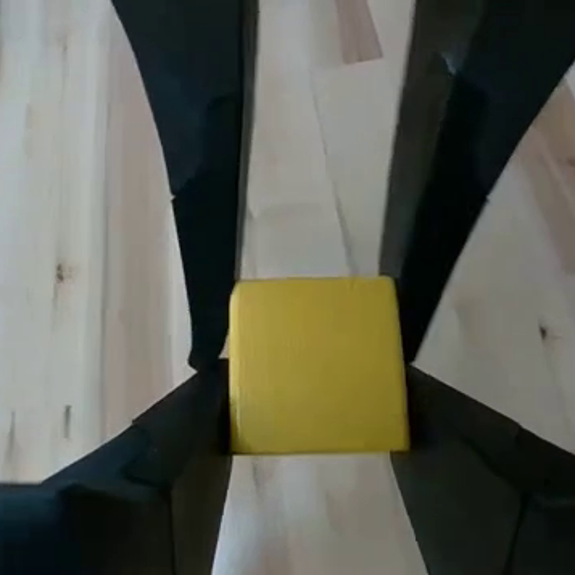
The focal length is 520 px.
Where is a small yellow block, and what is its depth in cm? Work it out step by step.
Pixel: (316, 359)
Edge pixels: (316, 278), (320, 451)
Apparent size = sqrt((320 - 316)^2 + (451 - 278)^2) = 173 px
True size ≈ 2.9 cm
Distance from the camera = focal length * true size / apparent size = 520 * 2.9 / 173 = 8.7 cm
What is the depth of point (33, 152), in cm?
30.0
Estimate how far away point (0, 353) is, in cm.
25.1
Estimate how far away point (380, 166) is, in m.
0.27
